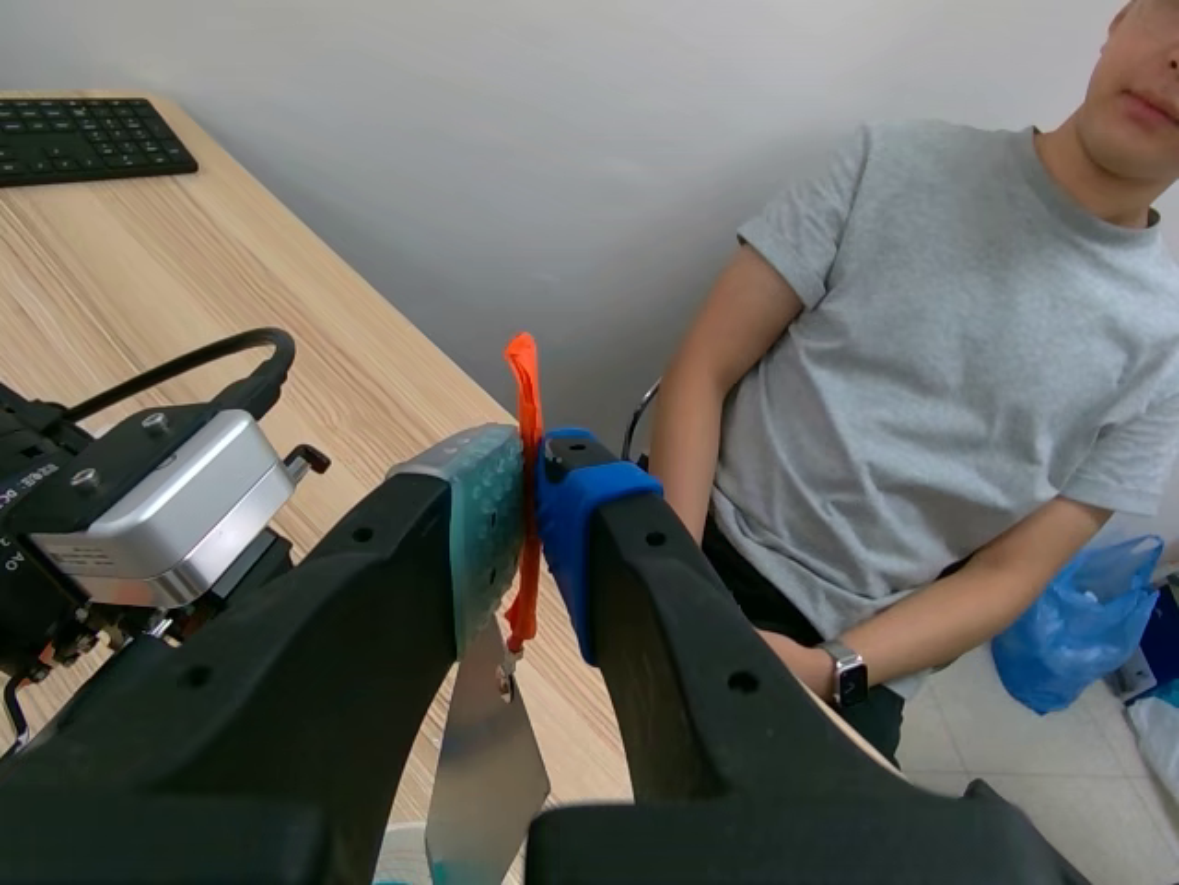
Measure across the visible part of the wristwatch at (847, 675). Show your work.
Real size ≈ 6.2 cm
Edges: (840, 644), (854, 705)
Size in the image = √((854 − 840)² + (705 − 644)²) = 63 px
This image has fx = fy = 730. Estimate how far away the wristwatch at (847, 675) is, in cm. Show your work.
Distance = focal length × real size / size in the image = 730 × 6.2 / 63 = 71.8 cm
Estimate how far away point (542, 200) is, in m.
0.910
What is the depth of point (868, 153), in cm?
74.7
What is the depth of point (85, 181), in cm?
64.6
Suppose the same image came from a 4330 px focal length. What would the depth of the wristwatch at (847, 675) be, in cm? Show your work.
Distance = focal length × real size / size in the image = 4330 × 6.2 / 63 = 426.1 cm
